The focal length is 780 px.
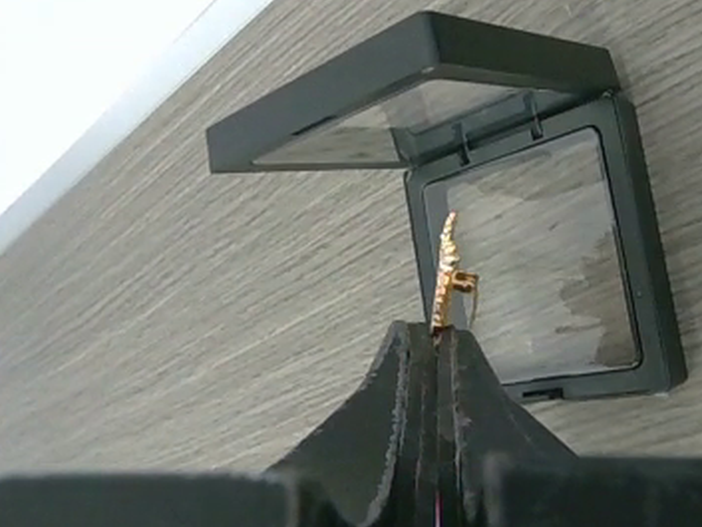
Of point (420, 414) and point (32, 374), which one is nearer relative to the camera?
point (420, 414)

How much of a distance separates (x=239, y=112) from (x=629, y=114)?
9.0cm

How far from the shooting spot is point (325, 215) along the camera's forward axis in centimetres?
26.3

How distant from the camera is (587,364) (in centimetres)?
18.3

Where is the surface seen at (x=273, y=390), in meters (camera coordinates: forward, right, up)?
(0.284, -0.027, -0.045)

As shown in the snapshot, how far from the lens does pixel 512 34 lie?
15.0 centimetres

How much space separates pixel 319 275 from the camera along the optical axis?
0.27 m

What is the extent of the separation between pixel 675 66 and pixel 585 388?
79 millimetres

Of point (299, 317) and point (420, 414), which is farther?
point (299, 317)

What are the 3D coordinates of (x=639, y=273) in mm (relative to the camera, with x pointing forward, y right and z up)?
(174, 67, -2)

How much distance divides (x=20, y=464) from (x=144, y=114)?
0.720 ft

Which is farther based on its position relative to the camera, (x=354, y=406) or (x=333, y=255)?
(x=333, y=255)

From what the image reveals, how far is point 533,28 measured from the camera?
0.20 metres

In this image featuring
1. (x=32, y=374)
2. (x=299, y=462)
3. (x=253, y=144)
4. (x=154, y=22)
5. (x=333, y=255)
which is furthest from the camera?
(x=32, y=374)

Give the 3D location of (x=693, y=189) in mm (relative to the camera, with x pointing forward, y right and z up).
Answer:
(169, 78, 17)

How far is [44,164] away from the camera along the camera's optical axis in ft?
1.41

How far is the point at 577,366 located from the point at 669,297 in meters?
0.03

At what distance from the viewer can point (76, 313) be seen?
15.78 inches

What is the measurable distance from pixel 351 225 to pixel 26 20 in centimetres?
15.9

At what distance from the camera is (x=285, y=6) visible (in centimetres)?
27.9

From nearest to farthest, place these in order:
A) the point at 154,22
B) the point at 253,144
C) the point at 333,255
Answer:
the point at 253,144 < the point at 333,255 < the point at 154,22

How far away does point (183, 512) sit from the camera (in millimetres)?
35
